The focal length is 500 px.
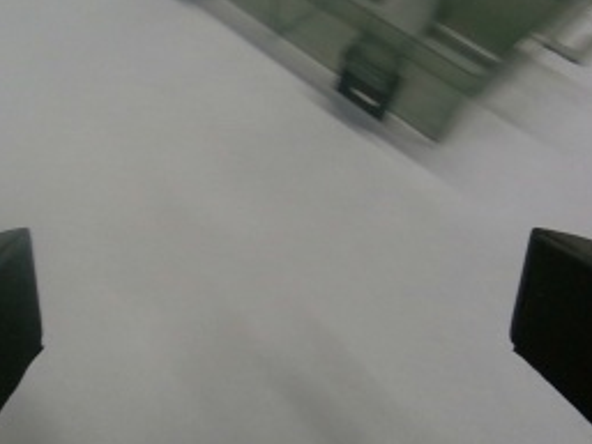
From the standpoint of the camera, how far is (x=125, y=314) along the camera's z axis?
0.175m

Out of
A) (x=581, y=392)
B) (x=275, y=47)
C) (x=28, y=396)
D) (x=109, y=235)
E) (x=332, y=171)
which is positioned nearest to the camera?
(x=581, y=392)

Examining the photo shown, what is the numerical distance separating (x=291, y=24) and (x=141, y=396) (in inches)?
6.86

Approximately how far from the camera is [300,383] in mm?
170

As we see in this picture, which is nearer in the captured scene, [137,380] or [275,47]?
[137,380]

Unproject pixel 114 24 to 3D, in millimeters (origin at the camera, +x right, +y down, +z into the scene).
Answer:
(-93, -101, 245)

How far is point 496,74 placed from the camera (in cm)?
19.4

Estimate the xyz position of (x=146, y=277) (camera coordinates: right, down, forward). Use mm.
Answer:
(-56, 21, 183)

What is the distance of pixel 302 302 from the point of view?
18.4 centimetres

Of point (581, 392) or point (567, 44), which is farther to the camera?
point (567, 44)

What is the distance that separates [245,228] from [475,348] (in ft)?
0.303

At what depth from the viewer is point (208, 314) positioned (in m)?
0.178

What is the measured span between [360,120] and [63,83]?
139 millimetres

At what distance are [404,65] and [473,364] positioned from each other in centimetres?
11.2

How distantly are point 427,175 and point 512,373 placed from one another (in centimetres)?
8.1

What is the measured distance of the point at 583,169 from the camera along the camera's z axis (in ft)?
0.736

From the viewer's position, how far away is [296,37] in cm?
23.8

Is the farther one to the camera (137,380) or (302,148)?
(302,148)

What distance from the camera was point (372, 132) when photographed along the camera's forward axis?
224 millimetres

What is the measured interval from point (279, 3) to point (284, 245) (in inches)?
4.49

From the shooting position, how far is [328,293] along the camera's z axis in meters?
0.186

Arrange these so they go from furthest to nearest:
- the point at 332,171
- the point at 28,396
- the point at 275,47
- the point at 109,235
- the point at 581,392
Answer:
1. the point at 275,47
2. the point at 332,171
3. the point at 109,235
4. the point at 28,396
5. the point at 581,392

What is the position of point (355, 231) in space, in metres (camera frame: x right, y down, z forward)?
(0.022, 0.004, 0.200)
